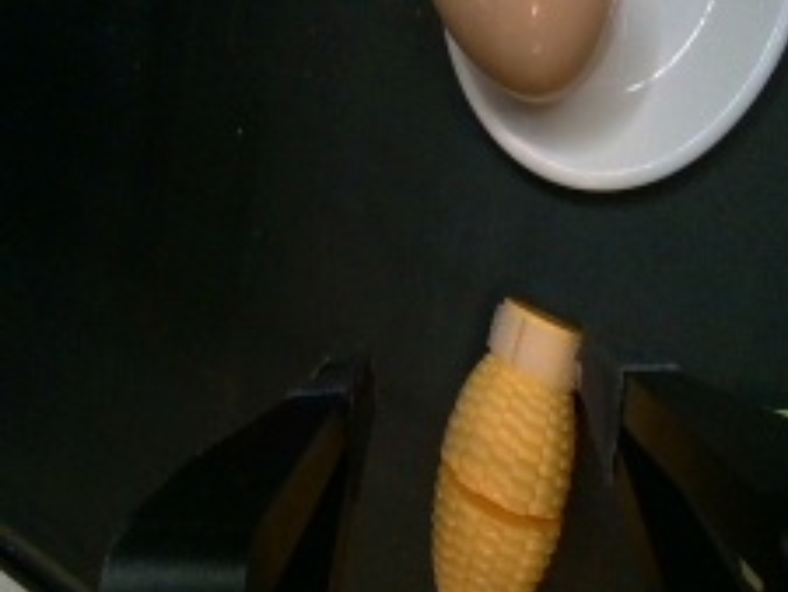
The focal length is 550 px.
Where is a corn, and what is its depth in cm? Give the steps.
Location: (502, 485)
Endpoints: (443, 463), (568, 483)
Apparent span = √((568 - 443)² + (483 - 463)²) = 127 px
Actual span ≈ 3.9 cm
Depth = focal length · actual span / apparent span = 550 · 3.9 / 127 = 16.9 cm
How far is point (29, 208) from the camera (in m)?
0.25
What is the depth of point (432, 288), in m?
0.19
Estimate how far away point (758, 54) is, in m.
0.14
